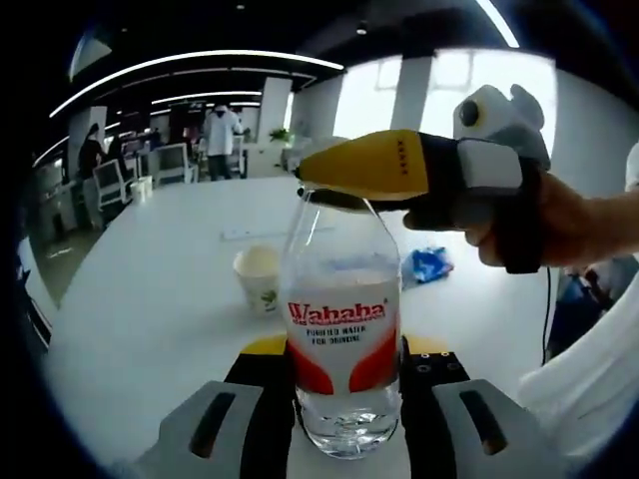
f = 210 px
Q: Depth reading at pixel (459, 147)?
A: 2.8 in
Q: Estimate how far from the lens pixel (449, 311) is.
A: 13.0 in
Q: How far is pixel (460, 174) located from pixel (373, 103)?
A: 152.8 in
Q: Estimate how far pixel (402, 239) lies from pixel (449, 311) in the physical scene.
A: 10.6 in
Q: Distance of pixel (167, 217) from the lens?
A: 18.7 in
